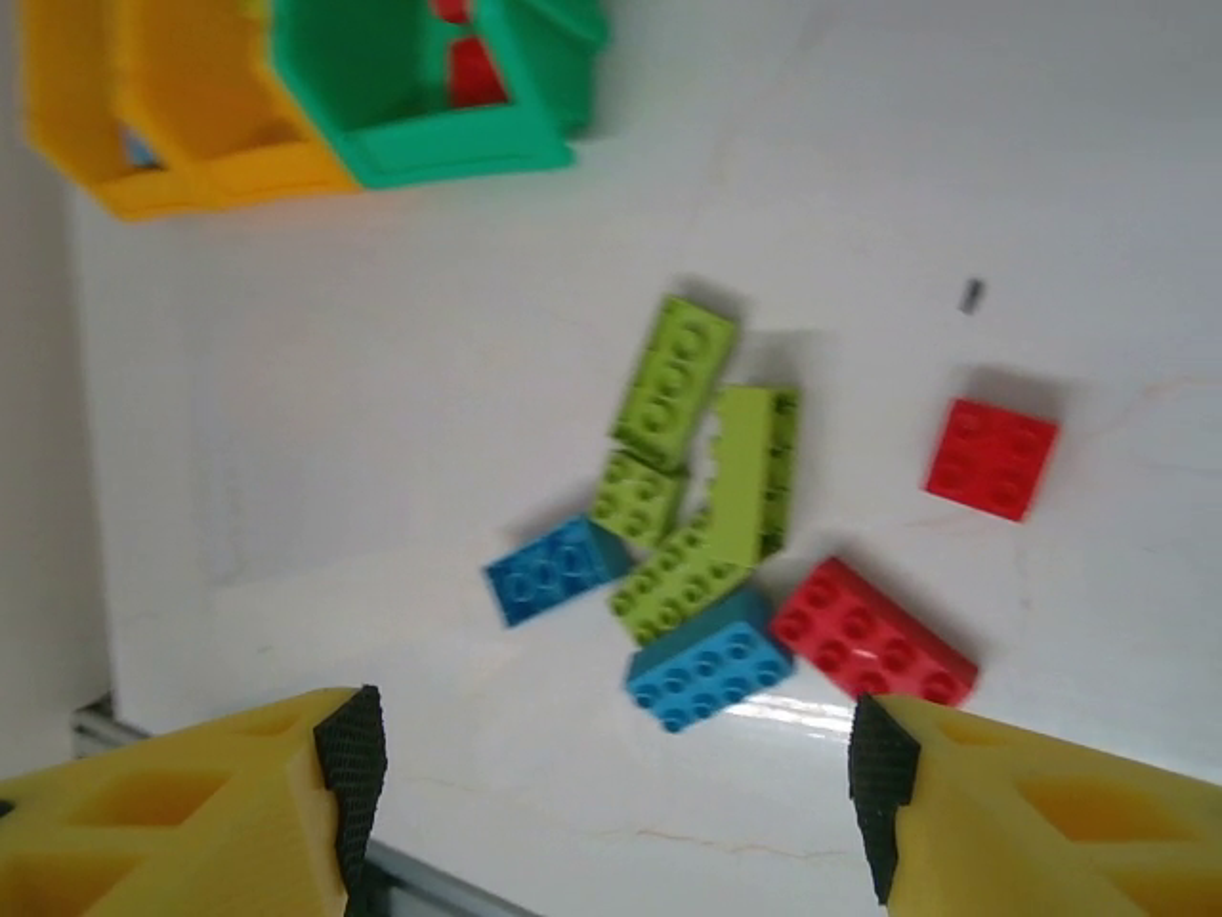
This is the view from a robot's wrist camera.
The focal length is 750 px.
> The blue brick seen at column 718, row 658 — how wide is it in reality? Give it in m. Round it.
0.03 m, roughly.
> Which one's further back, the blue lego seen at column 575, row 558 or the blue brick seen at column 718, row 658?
I think the blue lego.
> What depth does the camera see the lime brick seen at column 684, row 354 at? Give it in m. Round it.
Approximately 0.30 m.
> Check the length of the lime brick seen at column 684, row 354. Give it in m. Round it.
That's around 0.06 m.
